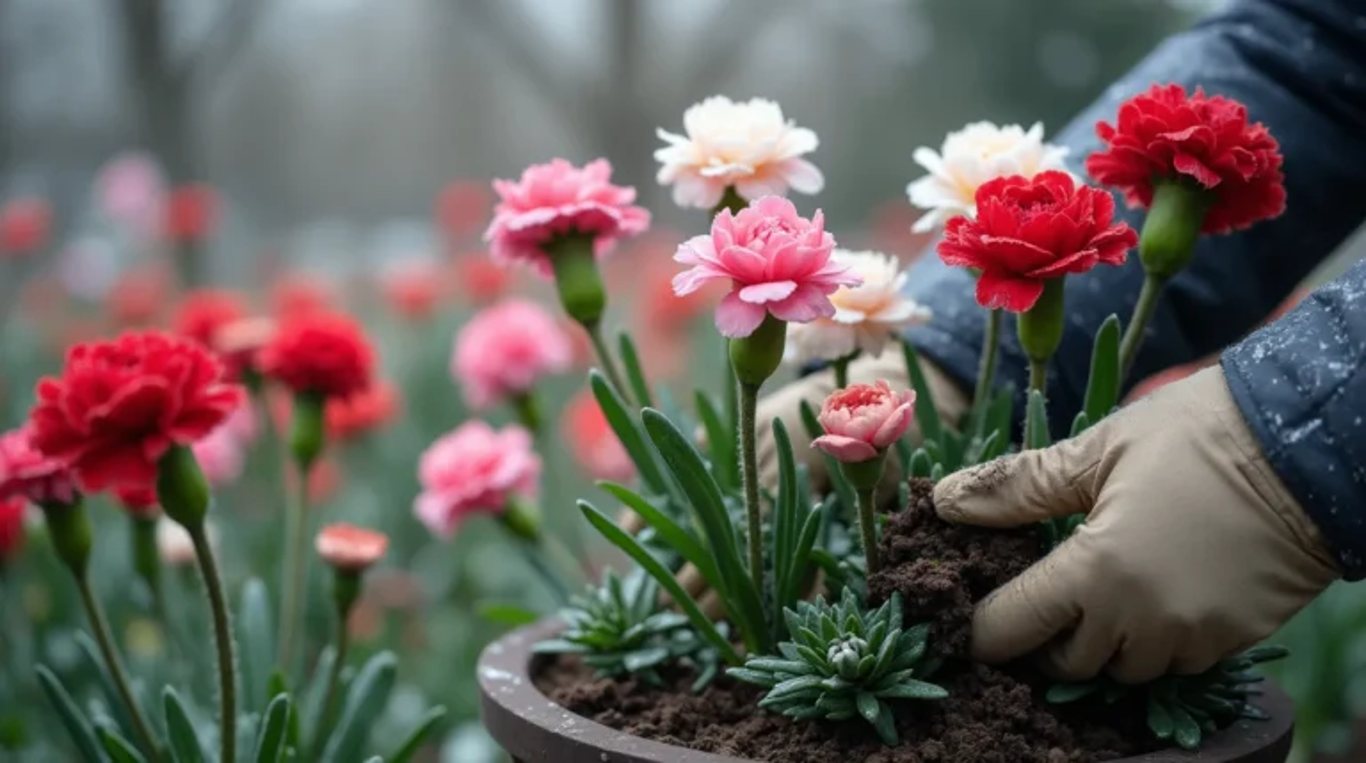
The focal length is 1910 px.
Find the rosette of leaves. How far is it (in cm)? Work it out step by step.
Location: (1187, 698)
Opposite edges: (1050, 701), (1260, 690)
Size in the image = sqrt((1260 - 1050)^2 + (701 - 690)^2) = 210 px
Actual size ≈ 7.5 cm
Distance from the camera = focal length * actual size / size in the image = 1910 * 7.5 / 210 = 68.2 cm
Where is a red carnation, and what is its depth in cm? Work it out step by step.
Location: (128, 406)
Opposite edges: (32, 441), (221, 372)
Size in the image = sqrt((221 - 32)^2 + (441 - 372)^2) = 201 px
Actual size ≈ 7.3 cm
Distance from the camera = focal length * actual size / size in the image = 1910 * 7.3 / 201 = 69.4 cm
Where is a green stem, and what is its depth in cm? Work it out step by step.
Location: (751, 481)
Opposite edges: (746, 383), (760, 594)
Size in the image = sqrt((760 - 746)^2 + (594 - 383)^2) = 211 px
Actual size ≈ 7.8 cm
Distance from the camera = focal length * actual size / size in the image = 1910 * 7.8 / 211 = 70.6 cm
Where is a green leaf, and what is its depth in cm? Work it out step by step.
Location: (712, 527)
Opposite edges: (653, 409), (765, 650)
Size in the image = sqrt((765 - 653)^2 + (650 - 409)^2) = 266 px
Actual size ≈ 9.9 cm
Distance from the camera = focal length * actual size / size in the image = 1910 * 9.9 / 266 = 71.1 cm
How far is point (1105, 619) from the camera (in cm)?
64.2
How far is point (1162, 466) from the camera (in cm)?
63.8
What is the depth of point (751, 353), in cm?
66.6
